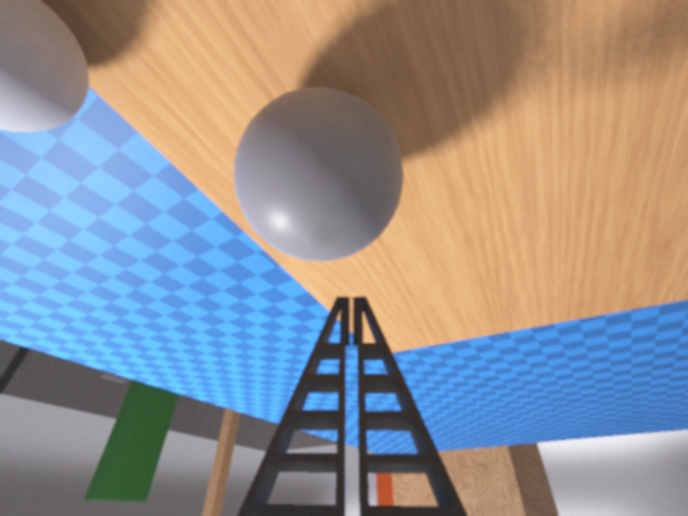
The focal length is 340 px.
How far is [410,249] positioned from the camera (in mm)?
210

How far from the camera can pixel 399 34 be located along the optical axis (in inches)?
4.67

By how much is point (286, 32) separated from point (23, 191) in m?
0.168

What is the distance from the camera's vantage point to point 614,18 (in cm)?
11.4

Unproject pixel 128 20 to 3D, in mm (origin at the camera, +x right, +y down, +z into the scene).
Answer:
(-75, -82, 117)

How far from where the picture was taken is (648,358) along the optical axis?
1.109 ft

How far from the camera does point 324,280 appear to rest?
0.238 meters

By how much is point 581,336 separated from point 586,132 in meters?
0.228

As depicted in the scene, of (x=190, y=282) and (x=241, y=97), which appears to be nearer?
(x=241, y=97)

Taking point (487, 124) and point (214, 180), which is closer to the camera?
point (487, 124)

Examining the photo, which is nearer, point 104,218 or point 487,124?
point 487,124

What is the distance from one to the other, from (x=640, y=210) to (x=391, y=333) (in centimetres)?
19.3

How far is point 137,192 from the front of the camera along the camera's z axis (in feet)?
0.585

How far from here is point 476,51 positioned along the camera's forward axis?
0.402ft

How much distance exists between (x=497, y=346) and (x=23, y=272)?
1.277 feet

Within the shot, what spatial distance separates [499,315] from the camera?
0.896 ft

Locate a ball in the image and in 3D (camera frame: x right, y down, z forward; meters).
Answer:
[319, 174], at (-0.007, -0.025, 0.098)

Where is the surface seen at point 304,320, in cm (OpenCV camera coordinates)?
(-3.4, 5.3, 28.7)
